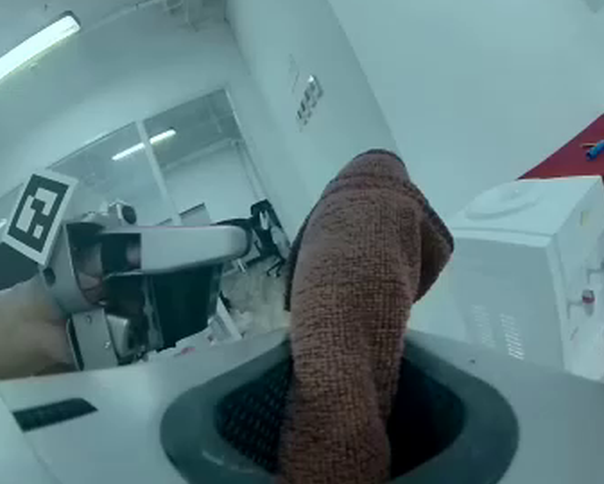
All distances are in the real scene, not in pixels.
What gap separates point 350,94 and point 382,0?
0.359 metres

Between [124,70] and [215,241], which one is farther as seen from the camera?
[124,70]

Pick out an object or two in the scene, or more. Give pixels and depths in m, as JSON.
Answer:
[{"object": "brown knitted cloth", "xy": [348, 321], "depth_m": 0.078}]

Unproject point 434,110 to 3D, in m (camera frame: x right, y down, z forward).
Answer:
(0.426, -0.421, 0.740)

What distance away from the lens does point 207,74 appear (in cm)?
232.5

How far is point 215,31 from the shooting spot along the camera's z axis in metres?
2.270

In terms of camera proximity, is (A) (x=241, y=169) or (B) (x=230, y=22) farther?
(A) (x=241, y=169)

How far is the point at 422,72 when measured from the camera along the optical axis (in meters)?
0.721

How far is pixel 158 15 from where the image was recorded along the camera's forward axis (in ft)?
7.022

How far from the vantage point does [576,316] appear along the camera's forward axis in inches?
13.79

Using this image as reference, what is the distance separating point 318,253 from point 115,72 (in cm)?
325.9

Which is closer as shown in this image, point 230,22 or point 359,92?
point 359,92

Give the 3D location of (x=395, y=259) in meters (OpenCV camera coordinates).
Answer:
(0.029, 0.006, 0.084)

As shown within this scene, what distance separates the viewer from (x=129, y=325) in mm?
177

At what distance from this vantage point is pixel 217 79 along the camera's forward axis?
92.45 inches

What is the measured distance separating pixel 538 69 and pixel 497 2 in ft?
1.245

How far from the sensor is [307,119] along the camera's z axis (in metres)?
1.401

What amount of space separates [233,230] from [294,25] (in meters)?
1.197
